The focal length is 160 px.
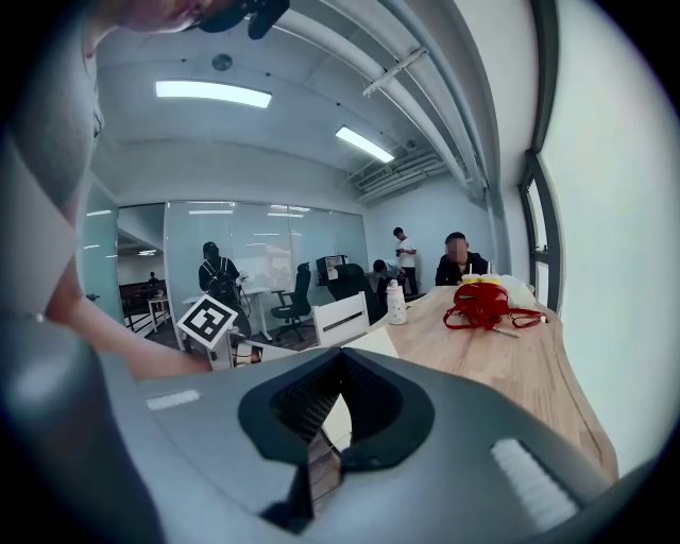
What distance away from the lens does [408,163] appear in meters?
2.795

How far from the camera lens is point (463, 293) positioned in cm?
51.5

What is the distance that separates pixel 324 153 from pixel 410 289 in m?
3.442

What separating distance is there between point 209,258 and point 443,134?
12.859ft

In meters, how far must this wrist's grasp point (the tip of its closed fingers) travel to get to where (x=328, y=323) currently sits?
0.669

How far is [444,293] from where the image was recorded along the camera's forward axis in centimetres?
102.2

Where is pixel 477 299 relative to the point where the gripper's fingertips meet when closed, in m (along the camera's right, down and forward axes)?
(0.475, 0.047, 0.346)

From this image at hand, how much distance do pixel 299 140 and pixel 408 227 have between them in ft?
9.541

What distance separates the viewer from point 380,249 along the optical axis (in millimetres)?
4126

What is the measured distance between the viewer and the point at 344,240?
12.902ft

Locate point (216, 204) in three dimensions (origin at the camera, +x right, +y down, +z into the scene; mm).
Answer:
(-2144, -1120, 2203)

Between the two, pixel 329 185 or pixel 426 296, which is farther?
pixel 329 185

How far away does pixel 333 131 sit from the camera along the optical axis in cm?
224.3

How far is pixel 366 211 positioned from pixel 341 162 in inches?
60.58

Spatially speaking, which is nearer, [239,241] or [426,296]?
[426,296]

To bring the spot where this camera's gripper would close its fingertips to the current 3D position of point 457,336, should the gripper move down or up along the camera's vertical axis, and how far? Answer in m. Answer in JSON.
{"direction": "down", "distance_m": 0.173}

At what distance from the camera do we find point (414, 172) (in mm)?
2771

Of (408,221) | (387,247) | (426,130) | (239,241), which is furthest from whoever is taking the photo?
(387,247)

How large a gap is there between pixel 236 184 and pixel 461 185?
12.110ft

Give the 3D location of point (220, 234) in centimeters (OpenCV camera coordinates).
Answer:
(-203.3, -60.1, 226.9)

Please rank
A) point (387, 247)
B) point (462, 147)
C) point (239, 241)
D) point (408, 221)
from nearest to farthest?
point (462, 147), point (239, 241), point (408, 221), point (387, 247)

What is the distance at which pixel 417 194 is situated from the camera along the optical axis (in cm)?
321.8

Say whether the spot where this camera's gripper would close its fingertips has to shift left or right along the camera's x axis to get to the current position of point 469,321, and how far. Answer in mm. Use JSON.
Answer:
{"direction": "right", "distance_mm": 488}

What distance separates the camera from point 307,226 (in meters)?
3.306

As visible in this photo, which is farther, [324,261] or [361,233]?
[361,233]

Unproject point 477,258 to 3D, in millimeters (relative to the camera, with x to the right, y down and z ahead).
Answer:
(1229, -104, 1197)

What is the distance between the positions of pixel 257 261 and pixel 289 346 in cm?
157.6
